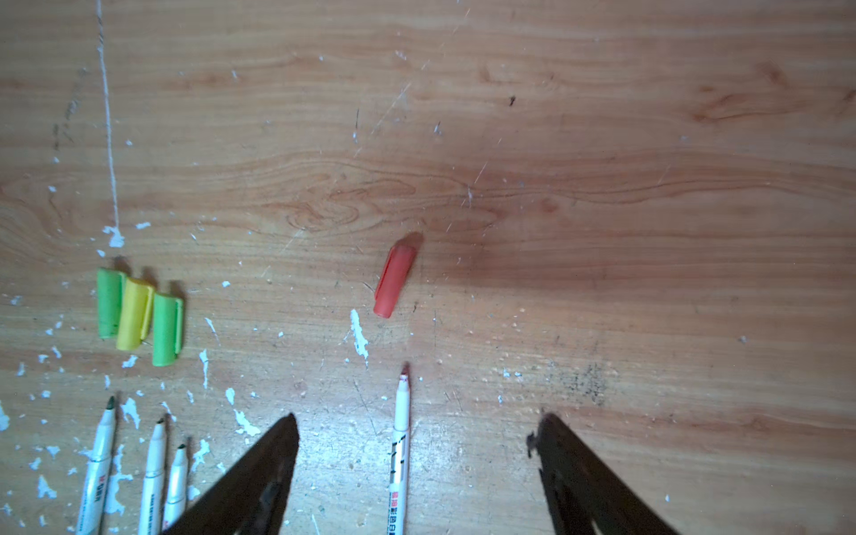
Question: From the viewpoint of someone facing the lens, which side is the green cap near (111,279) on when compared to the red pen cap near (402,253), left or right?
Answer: right

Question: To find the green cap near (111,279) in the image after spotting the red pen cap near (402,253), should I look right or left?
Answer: left

